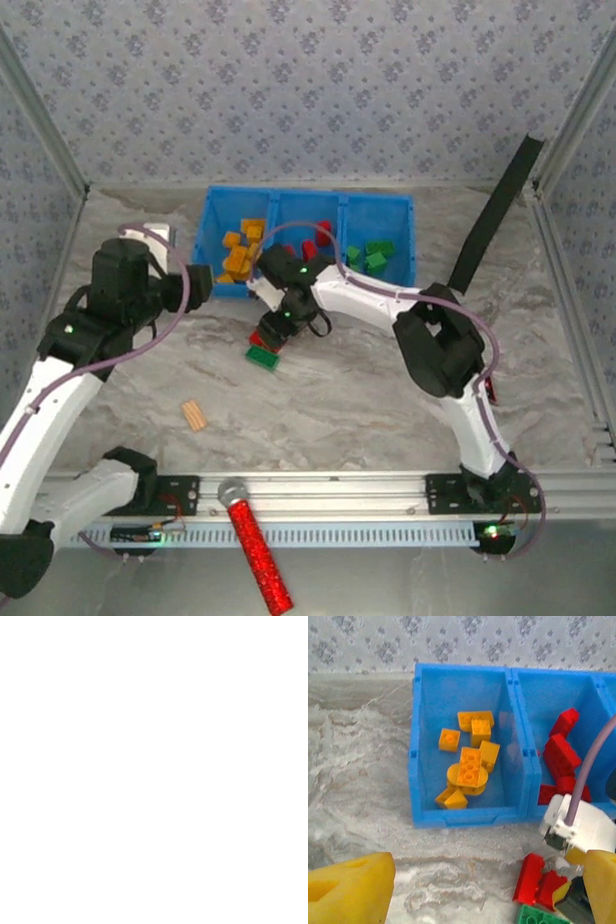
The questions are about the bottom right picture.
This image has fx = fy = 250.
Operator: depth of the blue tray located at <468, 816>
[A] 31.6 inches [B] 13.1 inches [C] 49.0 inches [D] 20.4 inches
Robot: [B]
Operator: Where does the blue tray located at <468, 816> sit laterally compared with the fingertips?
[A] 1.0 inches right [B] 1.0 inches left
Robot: [B]
